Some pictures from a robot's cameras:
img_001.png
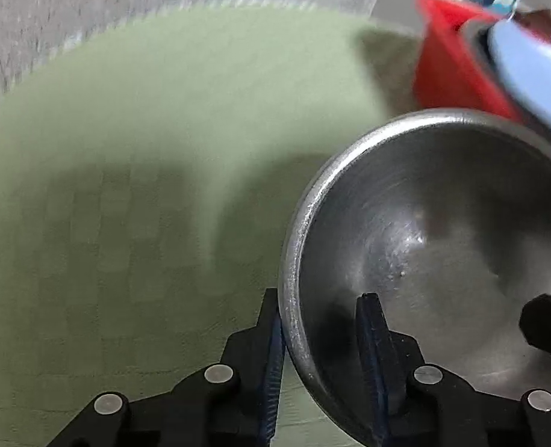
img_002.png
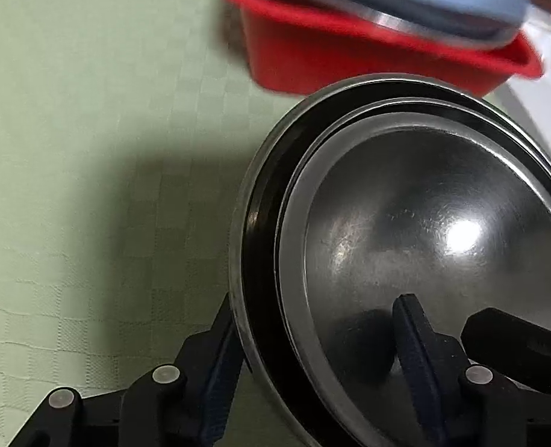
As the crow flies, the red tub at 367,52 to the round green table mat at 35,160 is 24 centimeters.
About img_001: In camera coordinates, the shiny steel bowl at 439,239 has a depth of 16 centimeters.
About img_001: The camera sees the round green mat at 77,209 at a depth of 22 centimeters.
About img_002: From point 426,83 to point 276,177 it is 8 centimeters.
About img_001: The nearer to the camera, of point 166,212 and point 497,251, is point 497,251.
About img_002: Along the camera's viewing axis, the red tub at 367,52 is 23 centimeters out.
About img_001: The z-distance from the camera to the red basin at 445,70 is 26 centimeters.
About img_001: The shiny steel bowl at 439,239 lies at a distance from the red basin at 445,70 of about 18 centimeters.
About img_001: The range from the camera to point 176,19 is 33 centimeters.
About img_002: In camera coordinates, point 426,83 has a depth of 14 centimeters.
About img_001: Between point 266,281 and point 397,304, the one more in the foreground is point 397,304.
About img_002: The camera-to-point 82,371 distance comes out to 16 centimeters.
